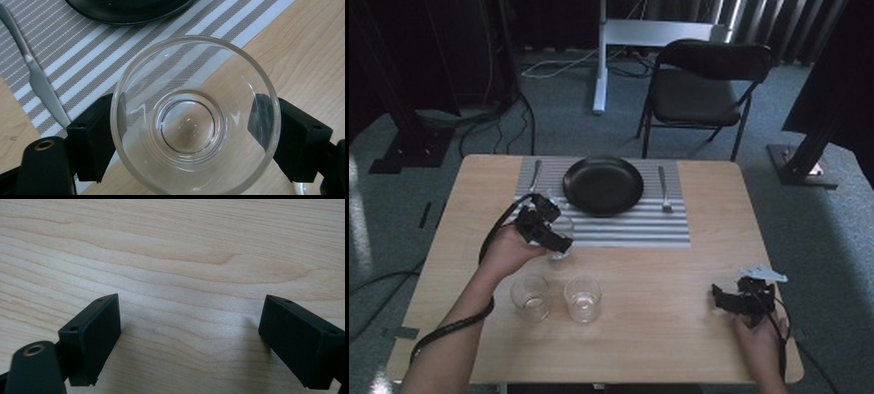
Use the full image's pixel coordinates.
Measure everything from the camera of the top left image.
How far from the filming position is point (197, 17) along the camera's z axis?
8.54 inches

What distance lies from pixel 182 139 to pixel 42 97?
0.176m

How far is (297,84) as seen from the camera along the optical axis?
0.189 metres

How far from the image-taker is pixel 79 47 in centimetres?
22.3

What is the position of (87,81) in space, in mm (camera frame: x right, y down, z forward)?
(-102, -19, 212)

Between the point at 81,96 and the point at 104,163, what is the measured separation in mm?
158

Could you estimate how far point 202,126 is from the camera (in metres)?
0.164

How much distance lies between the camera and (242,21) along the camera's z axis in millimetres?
210

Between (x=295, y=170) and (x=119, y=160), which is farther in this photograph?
(x=119, y=160)

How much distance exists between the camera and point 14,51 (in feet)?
0.760

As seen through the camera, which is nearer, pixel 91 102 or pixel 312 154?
pixel 312 154

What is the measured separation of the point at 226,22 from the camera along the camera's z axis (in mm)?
212

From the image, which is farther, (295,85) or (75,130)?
(295,85)

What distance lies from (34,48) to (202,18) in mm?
221

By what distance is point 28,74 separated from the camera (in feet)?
0.727

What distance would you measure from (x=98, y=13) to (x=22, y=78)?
5.00 inches

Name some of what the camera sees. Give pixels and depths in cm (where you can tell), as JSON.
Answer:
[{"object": "placemat", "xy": [81, 52], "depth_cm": 22.1}, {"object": "glass", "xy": [194, 122]}]

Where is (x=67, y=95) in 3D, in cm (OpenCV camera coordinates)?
(-12.6, -0.3, 21.0)
